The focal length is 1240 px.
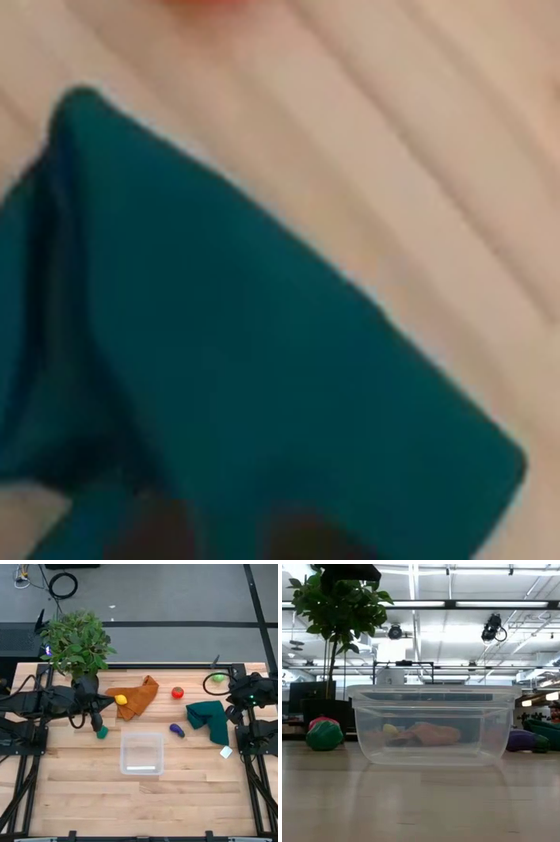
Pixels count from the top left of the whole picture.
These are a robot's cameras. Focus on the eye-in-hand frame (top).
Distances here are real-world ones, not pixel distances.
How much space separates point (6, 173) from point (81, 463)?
10.0 centimetres

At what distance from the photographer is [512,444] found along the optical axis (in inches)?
14.75

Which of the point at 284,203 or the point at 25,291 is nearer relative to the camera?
the point at 25,291

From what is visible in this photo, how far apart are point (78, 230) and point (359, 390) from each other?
89 mm

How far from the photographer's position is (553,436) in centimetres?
39.9

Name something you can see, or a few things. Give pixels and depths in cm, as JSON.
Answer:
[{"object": "dark green cloth", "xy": [196, 425], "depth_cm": 31.9}]

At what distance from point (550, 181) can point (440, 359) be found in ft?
0.232

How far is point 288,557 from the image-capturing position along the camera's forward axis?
0.309ft

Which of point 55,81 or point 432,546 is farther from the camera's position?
point 55,81

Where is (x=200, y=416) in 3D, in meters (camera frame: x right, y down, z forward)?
(-0.021, 0.036, 0.319)

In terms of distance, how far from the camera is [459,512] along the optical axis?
1.188ft

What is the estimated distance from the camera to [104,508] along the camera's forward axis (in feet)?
1.053

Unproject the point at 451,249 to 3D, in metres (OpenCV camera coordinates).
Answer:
(0.053, -0.009, 0.406)

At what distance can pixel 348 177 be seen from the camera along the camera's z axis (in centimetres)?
40.4

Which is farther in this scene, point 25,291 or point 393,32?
point 393,32

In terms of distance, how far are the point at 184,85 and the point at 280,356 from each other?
11.0 cm

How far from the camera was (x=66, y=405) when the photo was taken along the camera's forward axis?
0.341m

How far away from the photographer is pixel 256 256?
34.4 centimetres
